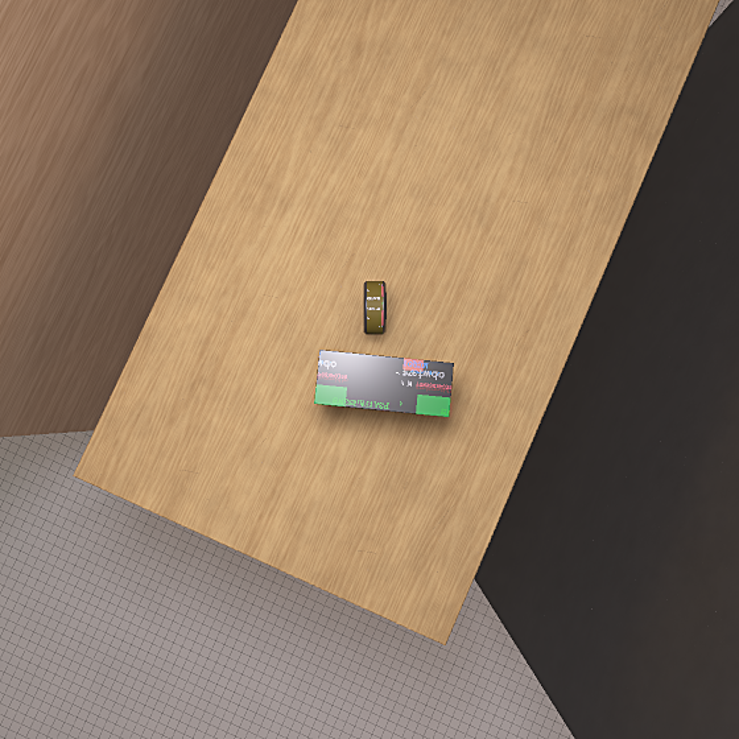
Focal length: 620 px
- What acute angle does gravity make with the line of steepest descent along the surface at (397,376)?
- 90°.
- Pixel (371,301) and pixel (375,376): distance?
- 126 mm.
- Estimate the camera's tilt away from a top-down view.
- 4°.
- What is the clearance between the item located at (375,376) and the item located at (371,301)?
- 39 mm.
